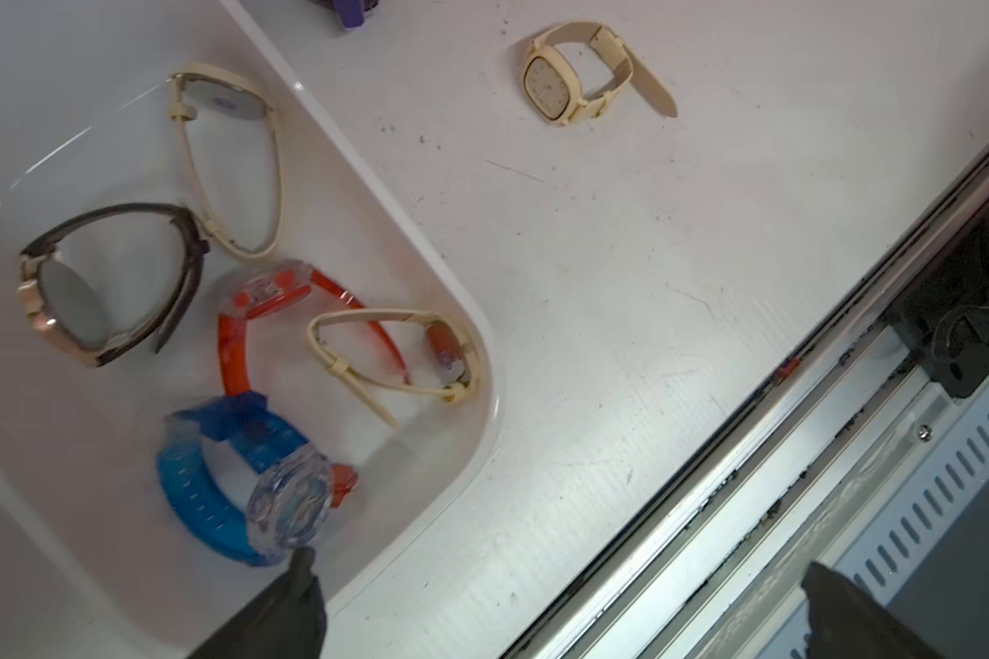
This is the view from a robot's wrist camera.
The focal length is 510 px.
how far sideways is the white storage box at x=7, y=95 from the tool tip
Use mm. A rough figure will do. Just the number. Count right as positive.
-230

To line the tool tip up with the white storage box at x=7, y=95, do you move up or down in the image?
up

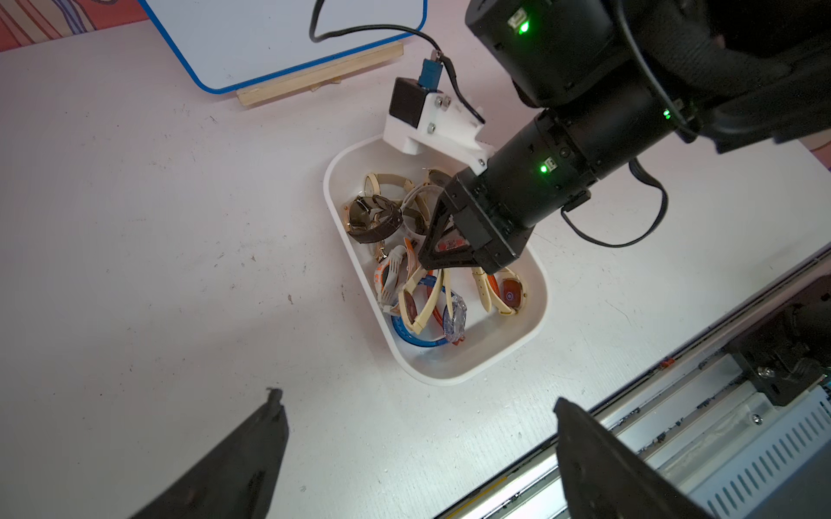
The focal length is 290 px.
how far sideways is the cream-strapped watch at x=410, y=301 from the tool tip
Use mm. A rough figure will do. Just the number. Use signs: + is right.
-6

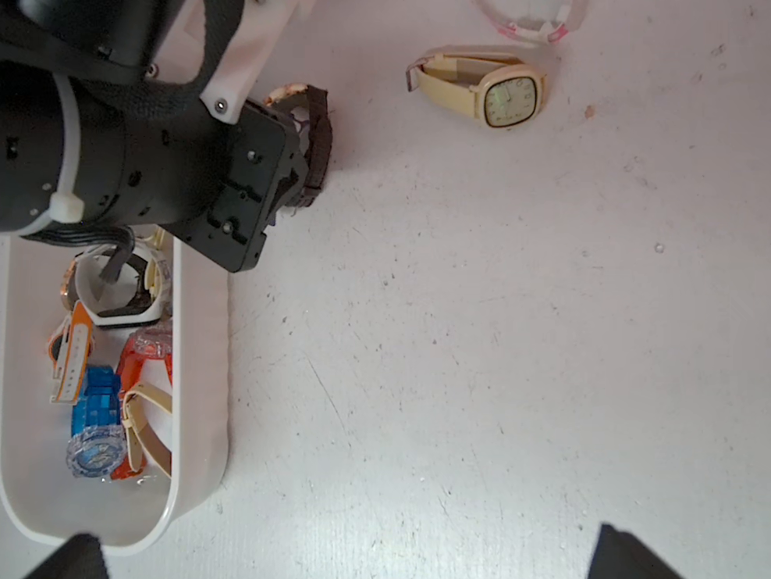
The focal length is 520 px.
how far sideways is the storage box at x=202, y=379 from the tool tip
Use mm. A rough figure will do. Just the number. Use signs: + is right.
-103

